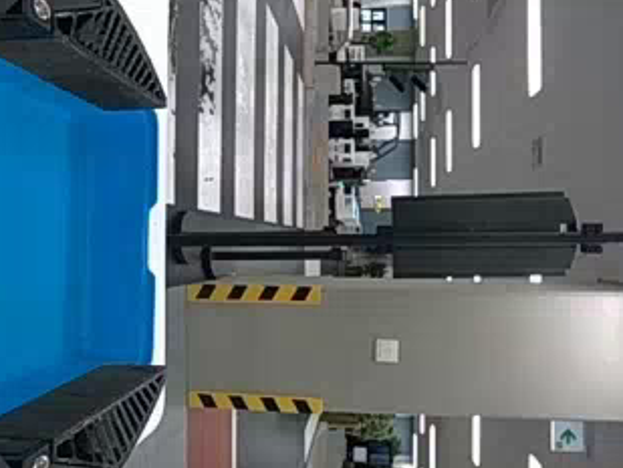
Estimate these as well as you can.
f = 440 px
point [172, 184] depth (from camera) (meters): 2.5
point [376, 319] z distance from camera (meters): 2.5
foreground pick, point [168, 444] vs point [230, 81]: point [168, 444]
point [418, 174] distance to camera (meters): 9.7
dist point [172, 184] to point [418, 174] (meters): 8.0
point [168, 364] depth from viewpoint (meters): 2.4
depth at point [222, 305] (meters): 2.6
